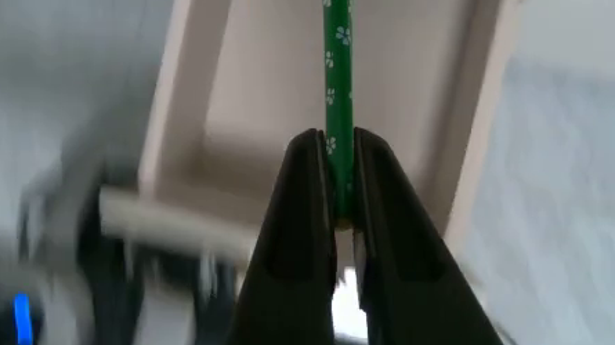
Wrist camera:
Compute the norm of the vector from pixel (614, 262) to pixel (286, 129). Give it in cm. Just the number.
72.9
Compute the norm of the vector from pixel (57, 126) to pixel (149, 66). Give it in cm. Just the number.
26.6
Compute the norm of the vector from pixel (579, 151) to pixel (539, 341). Give it in cm. Just the number.
39.4
Compute the depth of pixel (286, 129) in camera coordinates. Give it in cm. Just the number.
62.1
From where this photo was taken, how far away is pixel (539, 341)? Give it in cm. Just the number.
93.1
Along the viewing direction, how far away is pixel (149, 66)? Give it in cm. Just the number.
97.0
Is it pixel (260, 60) or pixel (57, 126) that's farther from the camera?
pixel (57, 126)
Compute the depth of pixel (579, 151) in camera coordinates. Give it in cm. Just the number.
87.2
